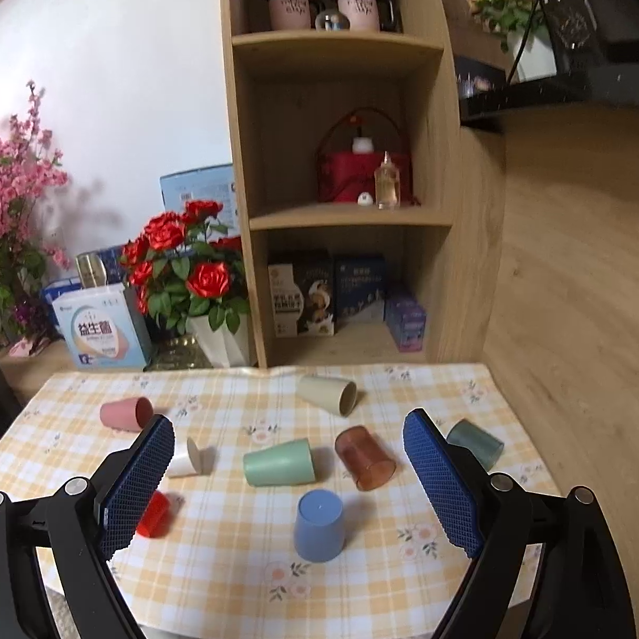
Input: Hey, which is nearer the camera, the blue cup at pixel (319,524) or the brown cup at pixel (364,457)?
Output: blue cup
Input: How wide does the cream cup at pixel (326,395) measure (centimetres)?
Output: 6.3
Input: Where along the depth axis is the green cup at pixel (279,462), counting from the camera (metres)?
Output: 0.456
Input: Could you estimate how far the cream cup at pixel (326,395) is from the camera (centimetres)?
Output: 59.5
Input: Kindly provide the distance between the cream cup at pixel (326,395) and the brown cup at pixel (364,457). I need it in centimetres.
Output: 17.3
